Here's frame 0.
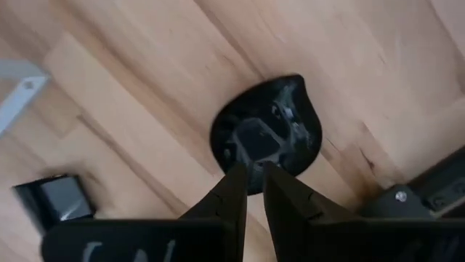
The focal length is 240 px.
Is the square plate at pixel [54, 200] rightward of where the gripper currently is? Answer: no
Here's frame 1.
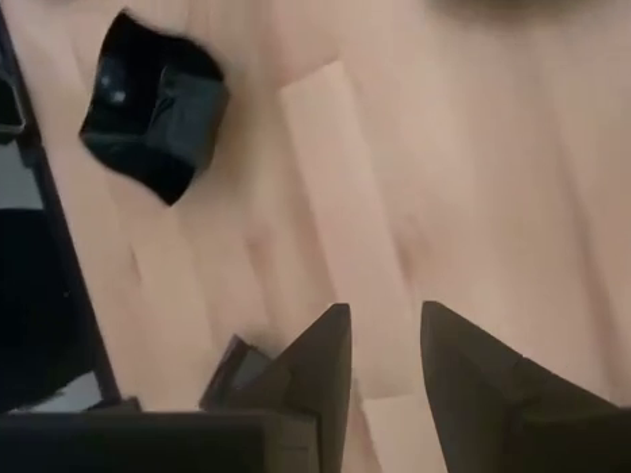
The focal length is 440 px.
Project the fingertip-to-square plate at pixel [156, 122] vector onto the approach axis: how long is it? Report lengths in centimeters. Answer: 16.2 centimetres
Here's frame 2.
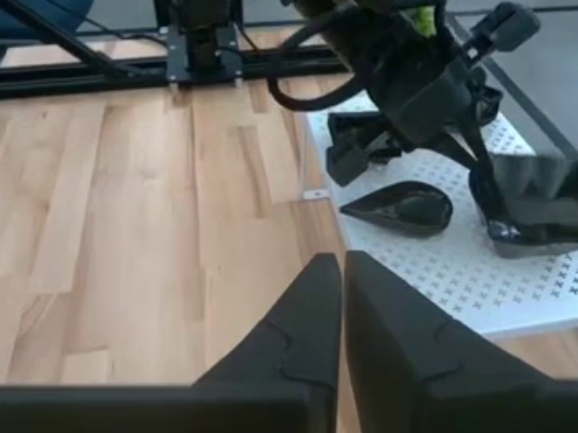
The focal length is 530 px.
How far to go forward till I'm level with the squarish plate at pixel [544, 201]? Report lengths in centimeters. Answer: 29.6 centimetres
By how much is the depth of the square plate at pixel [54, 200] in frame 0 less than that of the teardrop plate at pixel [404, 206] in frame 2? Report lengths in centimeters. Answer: 22.1 centimetres
